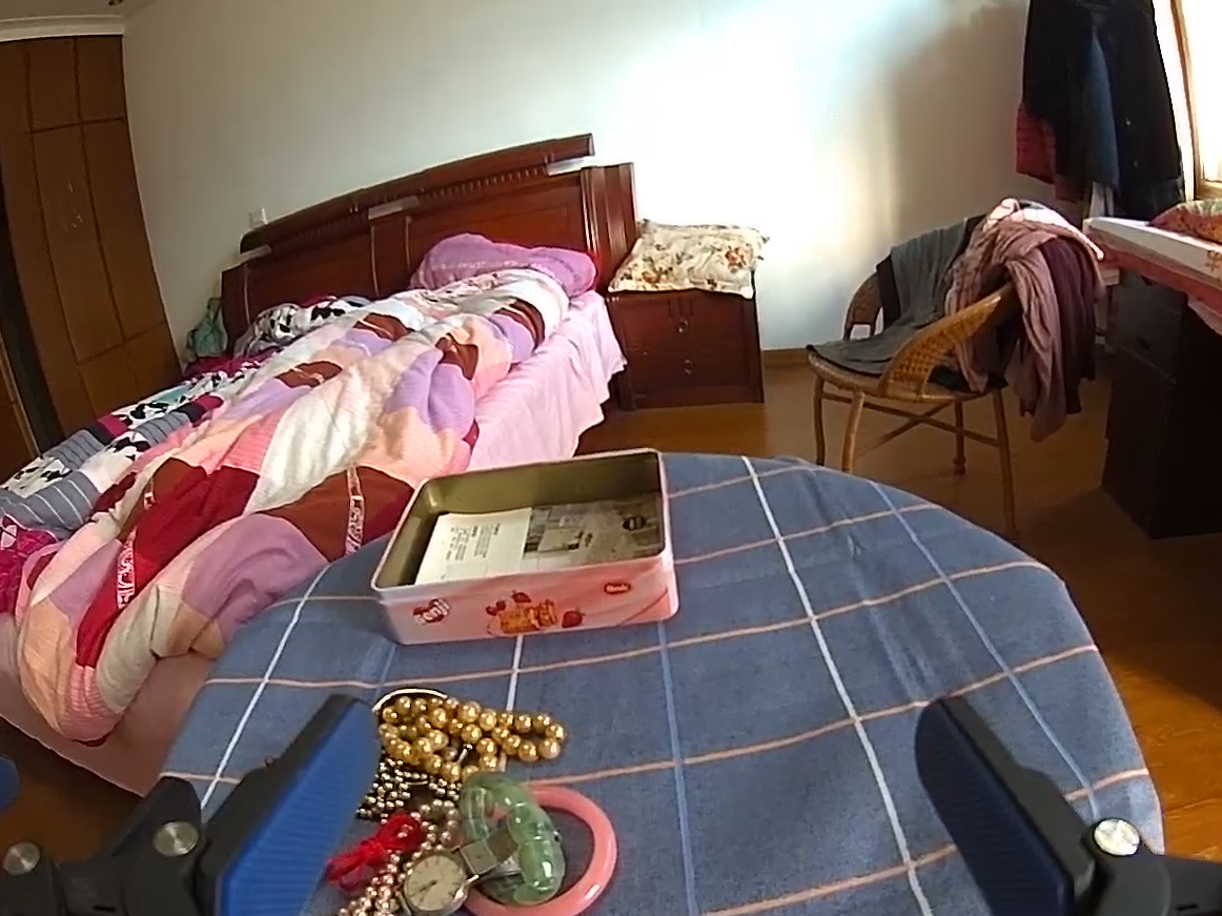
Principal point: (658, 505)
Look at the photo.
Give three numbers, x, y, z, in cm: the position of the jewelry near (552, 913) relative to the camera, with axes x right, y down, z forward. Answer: (-3.7, 16.5, 23.1)
